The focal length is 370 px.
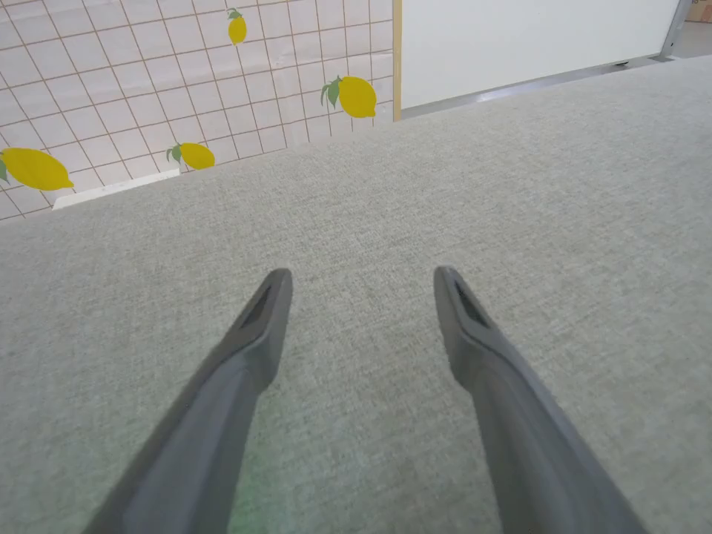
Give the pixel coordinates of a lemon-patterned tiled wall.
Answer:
(98,96)

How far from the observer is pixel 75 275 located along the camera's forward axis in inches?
5.75

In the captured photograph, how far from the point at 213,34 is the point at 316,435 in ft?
2.225

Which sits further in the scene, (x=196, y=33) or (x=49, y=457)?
(x=196, y=33)

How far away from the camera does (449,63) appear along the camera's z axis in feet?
3.163

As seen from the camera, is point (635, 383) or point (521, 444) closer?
point (521, 444)

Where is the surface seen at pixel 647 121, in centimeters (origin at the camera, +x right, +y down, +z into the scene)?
(17.7, -8.8, 21.2)

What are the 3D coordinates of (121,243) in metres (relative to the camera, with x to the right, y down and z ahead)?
(-0.108, -0.011, 0.162)

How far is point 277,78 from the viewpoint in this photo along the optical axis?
65.1 cm

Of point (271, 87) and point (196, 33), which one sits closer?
point (196, 33)

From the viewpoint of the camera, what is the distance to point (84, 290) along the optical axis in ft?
0.454

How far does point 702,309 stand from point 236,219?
17.6cm

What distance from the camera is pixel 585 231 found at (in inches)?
5.49

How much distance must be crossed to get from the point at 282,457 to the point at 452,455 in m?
0.040

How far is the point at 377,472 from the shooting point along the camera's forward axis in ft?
0.275

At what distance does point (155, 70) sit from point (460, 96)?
2.672ft

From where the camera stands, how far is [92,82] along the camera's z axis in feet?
1.787

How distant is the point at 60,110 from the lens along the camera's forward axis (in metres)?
0.550
